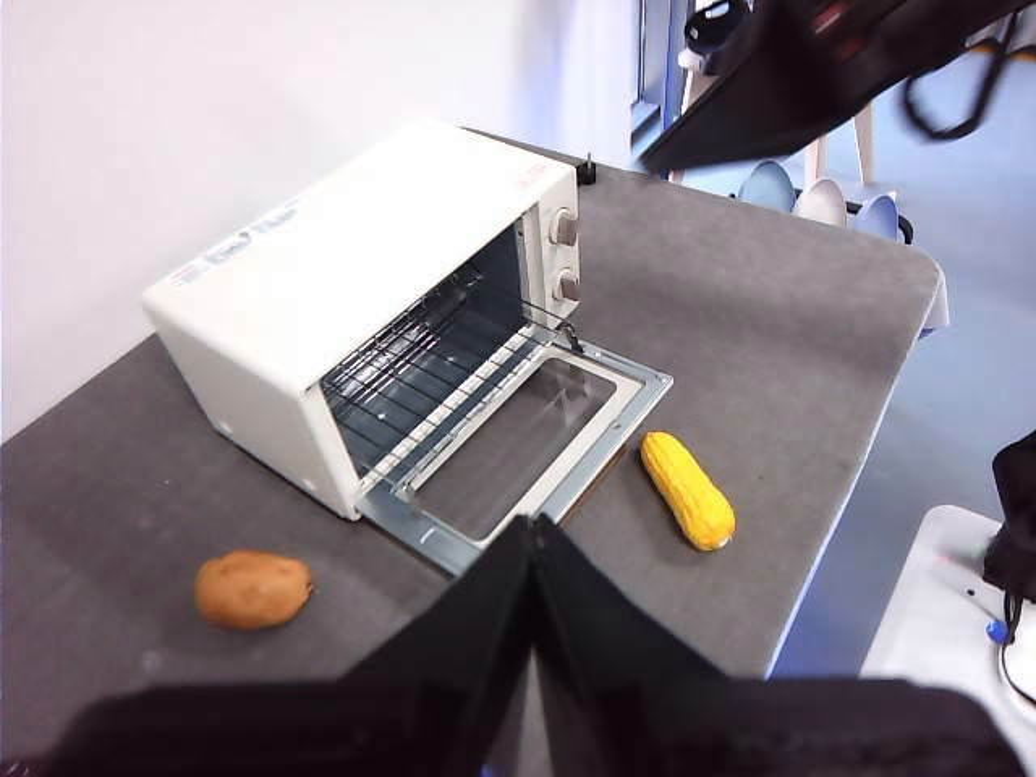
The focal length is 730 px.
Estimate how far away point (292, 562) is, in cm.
62.2
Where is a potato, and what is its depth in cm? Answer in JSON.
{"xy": [246, 590], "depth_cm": 59.1}
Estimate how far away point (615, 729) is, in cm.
6.2
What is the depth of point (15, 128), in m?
0.686
